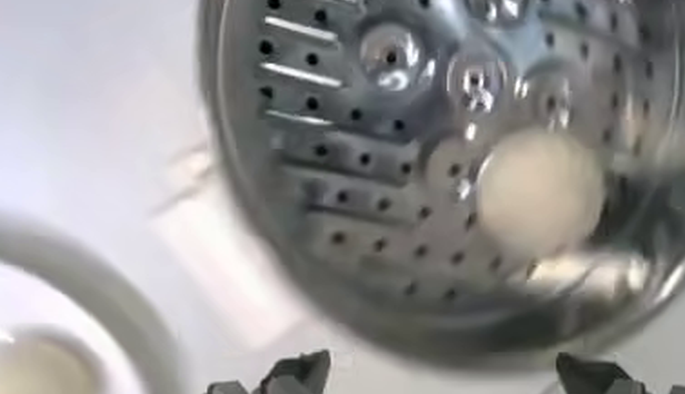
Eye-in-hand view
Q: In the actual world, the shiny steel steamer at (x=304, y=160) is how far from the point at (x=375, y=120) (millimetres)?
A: My estimate is 46 mm.
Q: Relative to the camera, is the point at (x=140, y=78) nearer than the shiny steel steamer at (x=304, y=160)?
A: no
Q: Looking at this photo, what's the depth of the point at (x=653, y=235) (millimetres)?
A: The camera is 316 mm from the point at (x=653, y=235).
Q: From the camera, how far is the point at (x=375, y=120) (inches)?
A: Roughly 13.3 in from the viewpoint.
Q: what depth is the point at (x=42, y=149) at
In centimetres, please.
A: Looks like 44.3 cm.
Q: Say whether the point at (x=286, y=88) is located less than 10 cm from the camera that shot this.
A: no
